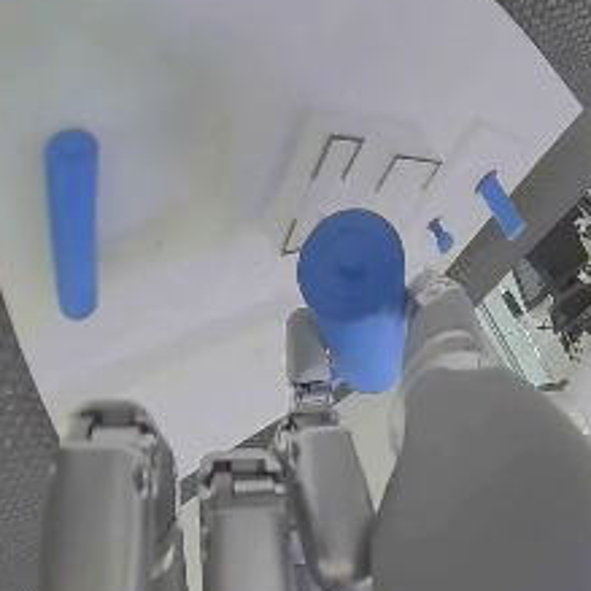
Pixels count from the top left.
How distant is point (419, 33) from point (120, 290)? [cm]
About 14.5 centimeters, straight-line.

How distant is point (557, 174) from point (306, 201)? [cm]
About 37.8 centimeters, straight-line.

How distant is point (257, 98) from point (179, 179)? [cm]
About 3.5 centimeters, straight-line.

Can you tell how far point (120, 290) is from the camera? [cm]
Point (120, 290) sits about 14.8 centimeters away.

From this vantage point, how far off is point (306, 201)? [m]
I'd estimate 0.159 meters.

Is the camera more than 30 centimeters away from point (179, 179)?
No

